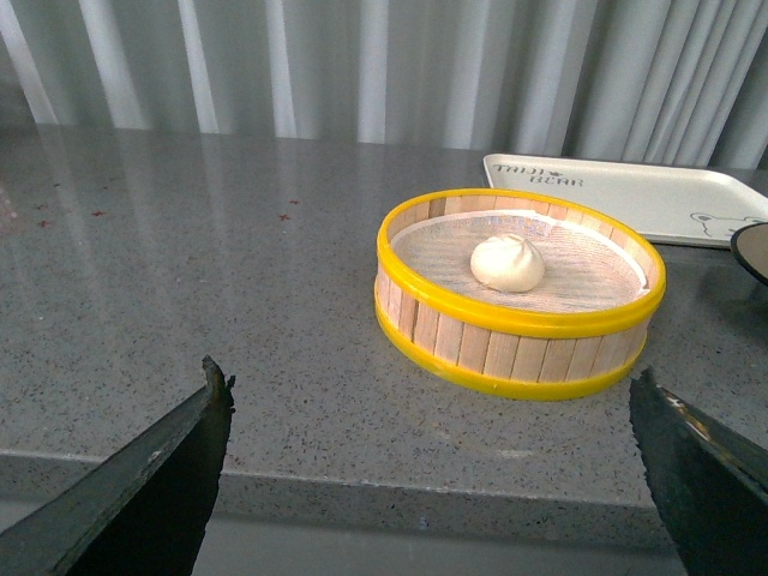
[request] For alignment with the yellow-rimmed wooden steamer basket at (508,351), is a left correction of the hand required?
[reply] No.
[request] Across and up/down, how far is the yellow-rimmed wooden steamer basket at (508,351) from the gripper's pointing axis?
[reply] Right by 6.9 centimeters; down by 10.9 centimeters.
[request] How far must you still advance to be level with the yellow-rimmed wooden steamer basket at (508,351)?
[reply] 16.3 centimeters.
